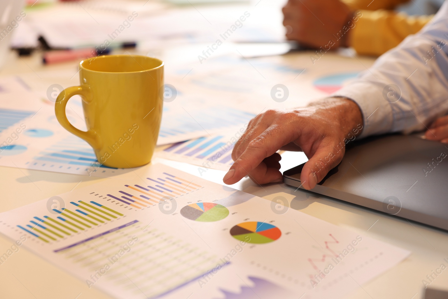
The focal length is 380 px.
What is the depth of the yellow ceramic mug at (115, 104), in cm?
55.9
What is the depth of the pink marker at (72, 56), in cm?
118.0
